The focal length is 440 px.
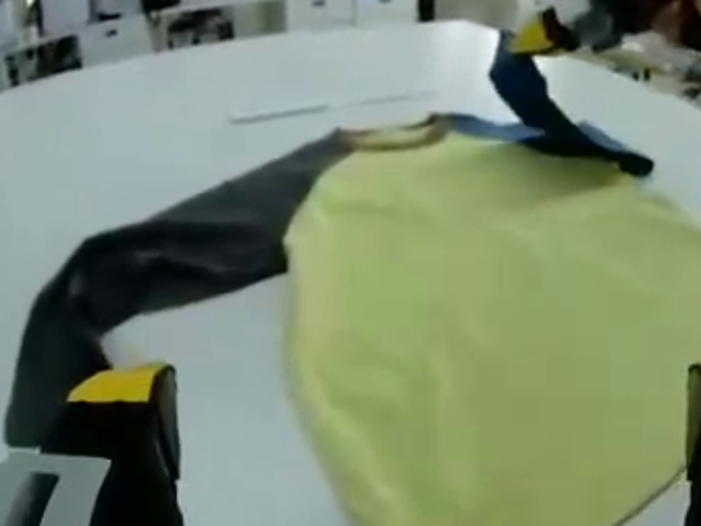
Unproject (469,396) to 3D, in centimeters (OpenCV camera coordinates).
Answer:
(5.7, 6.9, 21.2)

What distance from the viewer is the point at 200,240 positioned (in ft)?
1.05

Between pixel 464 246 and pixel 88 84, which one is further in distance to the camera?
pixel 88 84

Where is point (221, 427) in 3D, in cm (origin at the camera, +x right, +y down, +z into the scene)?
(-6.9, 8.6, 21.2)

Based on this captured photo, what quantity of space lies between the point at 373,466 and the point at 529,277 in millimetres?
162

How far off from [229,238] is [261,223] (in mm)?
29

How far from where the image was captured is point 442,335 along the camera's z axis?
24.4 centimetres

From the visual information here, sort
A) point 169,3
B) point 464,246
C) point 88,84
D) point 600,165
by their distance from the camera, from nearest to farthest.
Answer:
point 464,246
point 600,165
point 88,84
point 169,3

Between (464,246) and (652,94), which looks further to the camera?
(652,94)

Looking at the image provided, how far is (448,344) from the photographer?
0.785 feet

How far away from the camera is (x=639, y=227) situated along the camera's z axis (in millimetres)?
304

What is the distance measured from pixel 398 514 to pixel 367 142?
0.37 m

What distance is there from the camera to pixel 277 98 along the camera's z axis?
0.59 metres

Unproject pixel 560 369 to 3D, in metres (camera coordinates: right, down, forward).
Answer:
(0.110, 0.062, 0.216)

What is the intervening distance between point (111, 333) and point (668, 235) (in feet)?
1.38

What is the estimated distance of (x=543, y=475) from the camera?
0.17m

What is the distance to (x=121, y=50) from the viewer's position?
6.112 ft

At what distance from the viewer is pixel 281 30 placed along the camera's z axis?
2220 millimetres

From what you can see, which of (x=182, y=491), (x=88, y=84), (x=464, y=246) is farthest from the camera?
(x=88, y=84)

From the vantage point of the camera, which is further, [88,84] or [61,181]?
[88,84]

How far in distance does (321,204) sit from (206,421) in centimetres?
20.0

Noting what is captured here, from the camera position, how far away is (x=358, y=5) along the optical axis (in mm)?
2172

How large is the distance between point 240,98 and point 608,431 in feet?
1.98
